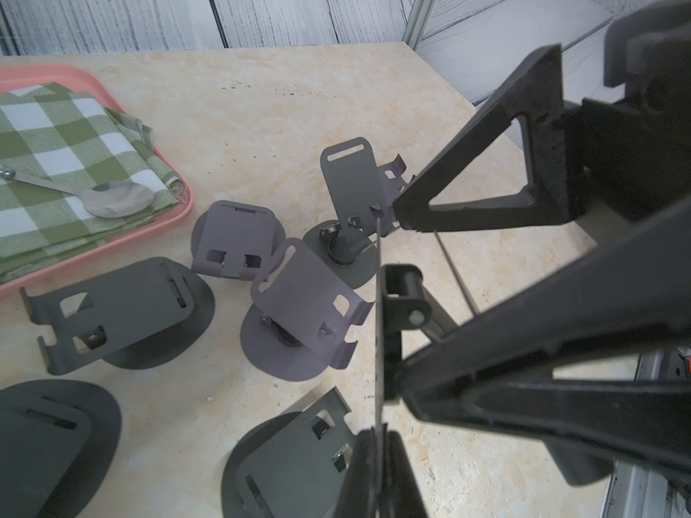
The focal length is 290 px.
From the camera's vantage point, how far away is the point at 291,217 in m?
0.323

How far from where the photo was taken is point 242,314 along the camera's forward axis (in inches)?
9.91

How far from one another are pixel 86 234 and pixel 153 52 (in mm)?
284

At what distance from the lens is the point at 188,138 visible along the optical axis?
34.3cm

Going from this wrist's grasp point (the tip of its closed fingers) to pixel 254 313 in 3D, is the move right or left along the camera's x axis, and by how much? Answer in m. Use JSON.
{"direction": "left", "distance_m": 0.085}

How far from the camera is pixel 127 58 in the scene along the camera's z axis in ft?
1.259

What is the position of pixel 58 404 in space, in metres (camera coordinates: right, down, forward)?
(-0.165, 0.079, 0.179)

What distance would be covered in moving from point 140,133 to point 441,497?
0.407 meters

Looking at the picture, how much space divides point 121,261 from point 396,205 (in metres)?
0.239

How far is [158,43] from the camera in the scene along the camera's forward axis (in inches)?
16.77

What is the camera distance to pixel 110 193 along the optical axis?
26.0cm

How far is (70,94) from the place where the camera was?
30.4 cm

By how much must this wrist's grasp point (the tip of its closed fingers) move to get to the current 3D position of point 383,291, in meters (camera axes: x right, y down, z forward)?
(0.004, -0.046, -0.003)

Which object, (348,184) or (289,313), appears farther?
(348,184)

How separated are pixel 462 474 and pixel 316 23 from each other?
666mm

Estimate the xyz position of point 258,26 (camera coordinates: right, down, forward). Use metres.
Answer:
(-0.134, -0.343, 0.491)

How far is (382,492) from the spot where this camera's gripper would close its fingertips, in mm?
27

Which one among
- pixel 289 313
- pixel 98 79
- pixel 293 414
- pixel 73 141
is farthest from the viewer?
pixel 98 79

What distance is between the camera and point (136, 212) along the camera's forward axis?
25.7 centimetres

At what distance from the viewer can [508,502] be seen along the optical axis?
0.224m

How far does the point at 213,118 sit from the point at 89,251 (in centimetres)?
20.5

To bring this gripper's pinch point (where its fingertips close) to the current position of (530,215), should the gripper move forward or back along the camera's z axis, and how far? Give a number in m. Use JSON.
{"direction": "forward", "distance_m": 0.027}

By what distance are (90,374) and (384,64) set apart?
0.643 m

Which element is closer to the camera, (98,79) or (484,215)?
(484,215)

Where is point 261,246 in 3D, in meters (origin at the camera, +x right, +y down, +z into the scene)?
(-0.074, -0.009, 0.271)

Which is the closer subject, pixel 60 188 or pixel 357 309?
pixel 357 309

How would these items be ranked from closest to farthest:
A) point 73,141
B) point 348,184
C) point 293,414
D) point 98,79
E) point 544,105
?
1. point 544,105
2. point 293,414
3. point 348,184
4. point 73,141
5. point 98,79
